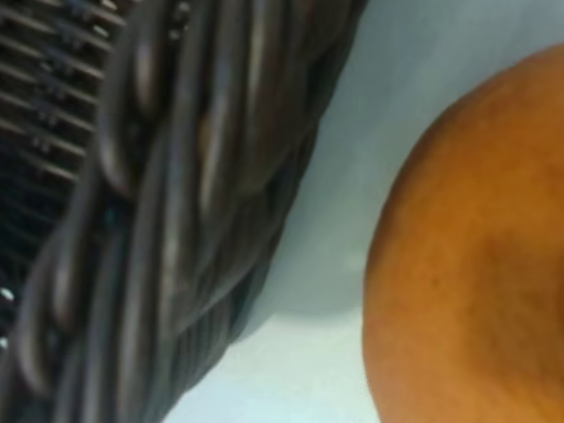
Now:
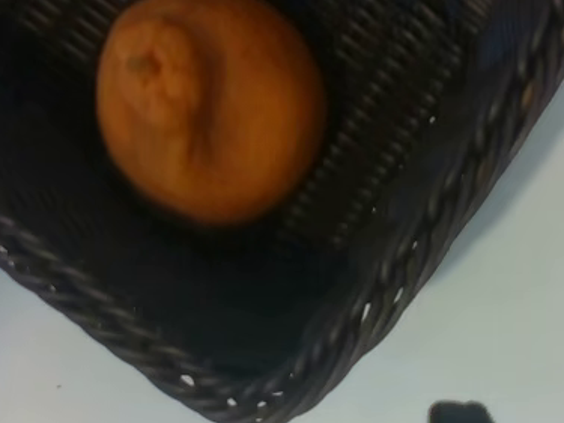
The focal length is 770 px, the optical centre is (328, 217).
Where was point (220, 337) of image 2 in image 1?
out of view
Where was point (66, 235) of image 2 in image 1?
out of view
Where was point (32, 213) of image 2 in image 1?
out of view
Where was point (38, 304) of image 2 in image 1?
out of view
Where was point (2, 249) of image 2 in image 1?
out of view
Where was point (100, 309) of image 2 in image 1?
out of view
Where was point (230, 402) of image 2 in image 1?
out of view
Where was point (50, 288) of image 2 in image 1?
out of view
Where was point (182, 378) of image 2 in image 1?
out of view
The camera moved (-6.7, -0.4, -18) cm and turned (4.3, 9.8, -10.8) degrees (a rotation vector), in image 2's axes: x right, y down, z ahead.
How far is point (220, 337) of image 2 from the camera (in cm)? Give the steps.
Match in image 1: out of view, so can't triangulate
Depth by eye: about 28.8 cm
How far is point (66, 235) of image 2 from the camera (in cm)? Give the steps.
Match in image 1: out of view, so can't triangulate
Depth by eye: about 29.3 cm
